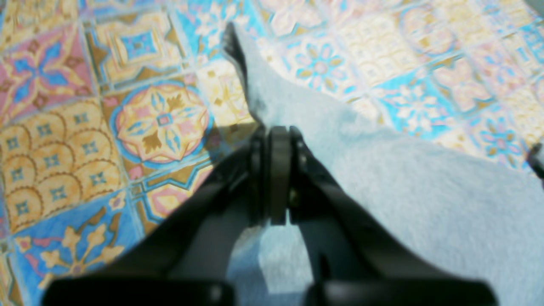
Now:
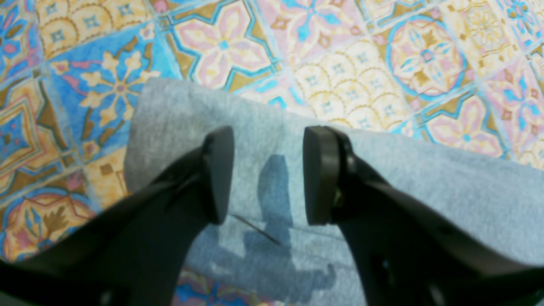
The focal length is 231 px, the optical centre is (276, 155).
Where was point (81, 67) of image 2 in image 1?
[38, 244]
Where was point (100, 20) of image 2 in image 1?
[69, 189]
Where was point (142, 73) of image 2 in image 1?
[104, 249]
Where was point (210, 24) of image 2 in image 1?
[184, 189]
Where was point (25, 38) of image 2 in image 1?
out of view
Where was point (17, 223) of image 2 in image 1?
out of view
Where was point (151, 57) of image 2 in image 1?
[117, 230]
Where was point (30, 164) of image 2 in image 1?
out of view
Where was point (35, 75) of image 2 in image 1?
out of view
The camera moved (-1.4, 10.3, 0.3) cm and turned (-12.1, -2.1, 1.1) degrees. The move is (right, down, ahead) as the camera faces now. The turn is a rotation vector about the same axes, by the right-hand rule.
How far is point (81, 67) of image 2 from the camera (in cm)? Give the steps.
Match in image 1: (38, 244)
Lens distortion: small
With the camera's turn undone = (38, 244) rotated by (12.1, 2.1, -1.1) degrees = (68, 193)
Parallax in y = 193 − 67 = 126 px
Pixels from centre = 193 − 155 = 38 px
Depth = (focal length × move down − pixels from centre × move ahead) ÷ parallax = (231 × 10.3 − 38 × 0.3) ÷ 126 = (2379.3 − 11.4) ÷ 126 = 2367.9 ÷ 126 = 18.8 cm
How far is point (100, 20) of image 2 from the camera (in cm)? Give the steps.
Match in image 1: (69, 189)
Lens distortion: small
With the camera's turn undone = (69, 189) rotated by (12.1, 2.1, -1.1) degrees = (86, 143)
Parallax in y = 143 − 20 = 123 px
Pixels from centre = 143 − 155 = -12 px
Depth = (focal length × move down − pixels from centre × move ahead) ÷ parallax = (231 × 10.3 − (-12) × 0.3) ÷ 123 = (2379.3 − (-3.6)) ÷ 123 = 2382.9 ÷ 123 = 19.4 cm
